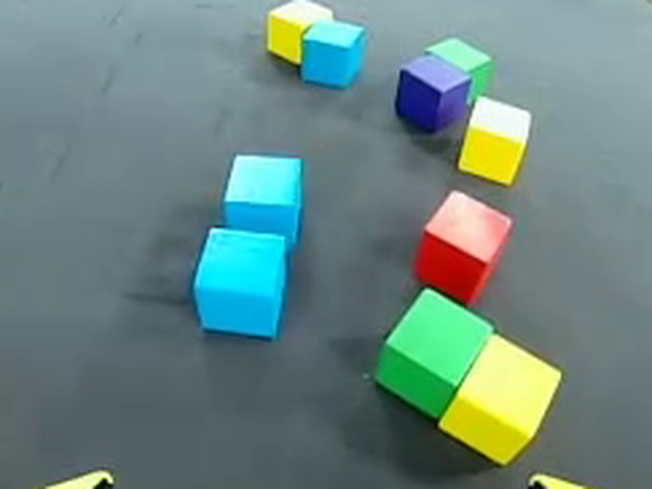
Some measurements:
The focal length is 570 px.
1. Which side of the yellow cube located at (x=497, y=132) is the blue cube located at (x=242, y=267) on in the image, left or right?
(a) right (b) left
(b)
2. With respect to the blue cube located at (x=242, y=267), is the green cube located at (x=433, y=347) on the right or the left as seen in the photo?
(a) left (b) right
(b)
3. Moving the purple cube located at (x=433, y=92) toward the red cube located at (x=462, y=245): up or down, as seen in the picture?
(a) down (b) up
(a)
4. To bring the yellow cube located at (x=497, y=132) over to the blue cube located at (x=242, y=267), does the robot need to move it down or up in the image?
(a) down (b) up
(a)
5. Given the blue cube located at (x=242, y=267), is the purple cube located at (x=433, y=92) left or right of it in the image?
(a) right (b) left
(a)
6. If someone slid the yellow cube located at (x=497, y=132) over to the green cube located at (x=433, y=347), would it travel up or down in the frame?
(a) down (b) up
(a)
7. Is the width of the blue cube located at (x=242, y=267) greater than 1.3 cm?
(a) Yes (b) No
(a)
